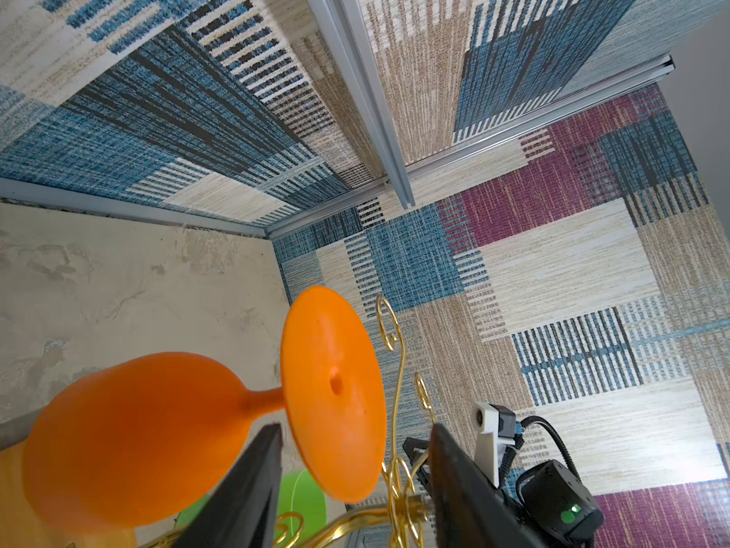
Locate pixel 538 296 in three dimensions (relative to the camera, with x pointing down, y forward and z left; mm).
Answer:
(46, 712, -391)

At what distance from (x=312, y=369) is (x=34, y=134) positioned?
1.278 ft

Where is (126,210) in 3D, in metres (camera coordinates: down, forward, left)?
(-0.088, 0.440, 0.356)

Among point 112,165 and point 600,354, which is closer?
point 112,165

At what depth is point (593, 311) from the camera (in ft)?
2.25

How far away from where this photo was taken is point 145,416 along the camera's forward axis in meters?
0.14

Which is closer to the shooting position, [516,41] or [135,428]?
[135,428]

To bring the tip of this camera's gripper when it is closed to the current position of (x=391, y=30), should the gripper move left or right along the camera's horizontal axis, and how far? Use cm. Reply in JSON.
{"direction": "right", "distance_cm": 3.2}

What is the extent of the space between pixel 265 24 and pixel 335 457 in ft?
1.07

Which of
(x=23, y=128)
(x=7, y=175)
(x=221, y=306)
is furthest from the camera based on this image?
(x=221, y=306)

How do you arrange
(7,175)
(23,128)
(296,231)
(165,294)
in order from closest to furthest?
(23,128), (7,175), (165,294), (296,231)

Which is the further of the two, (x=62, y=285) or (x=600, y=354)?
(x=600, y=354)

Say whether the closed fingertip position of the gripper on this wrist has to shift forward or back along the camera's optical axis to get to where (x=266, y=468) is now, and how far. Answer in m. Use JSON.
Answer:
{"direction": "back", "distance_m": 0.019}

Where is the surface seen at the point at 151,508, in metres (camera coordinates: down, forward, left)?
(0.098, 0.135, 0.095)

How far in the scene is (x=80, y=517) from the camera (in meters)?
0.14

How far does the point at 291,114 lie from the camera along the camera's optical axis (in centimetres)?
41.0

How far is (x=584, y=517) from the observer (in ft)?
1.26

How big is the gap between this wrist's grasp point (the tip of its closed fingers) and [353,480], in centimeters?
2.4

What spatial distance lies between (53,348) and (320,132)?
413 millimetres

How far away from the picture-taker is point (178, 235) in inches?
19.80

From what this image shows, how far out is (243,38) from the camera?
27.5 cm

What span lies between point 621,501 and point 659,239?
1.736 ft

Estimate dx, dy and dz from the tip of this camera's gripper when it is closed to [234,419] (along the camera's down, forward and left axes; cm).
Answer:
(1.3, 4.3, 5.5)

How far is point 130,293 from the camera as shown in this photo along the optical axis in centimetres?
39.5

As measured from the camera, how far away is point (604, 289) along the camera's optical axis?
0.68 m

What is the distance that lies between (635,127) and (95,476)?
0.95 m

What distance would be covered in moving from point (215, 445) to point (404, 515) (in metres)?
0.12
